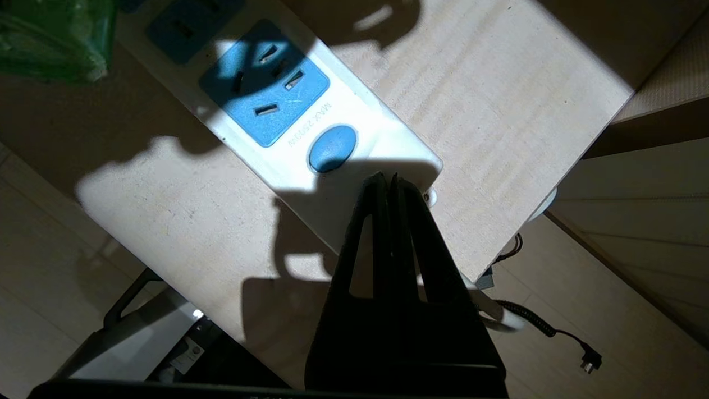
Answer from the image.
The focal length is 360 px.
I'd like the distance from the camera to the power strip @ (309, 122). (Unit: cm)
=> 14.2 centimetres
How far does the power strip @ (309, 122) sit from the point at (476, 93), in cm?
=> 8.8 centimetres
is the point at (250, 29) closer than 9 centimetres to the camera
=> nope
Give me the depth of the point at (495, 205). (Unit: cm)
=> 17.6 centimetres
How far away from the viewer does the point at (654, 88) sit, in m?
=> 0.167 metres
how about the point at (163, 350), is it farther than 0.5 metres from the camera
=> yep
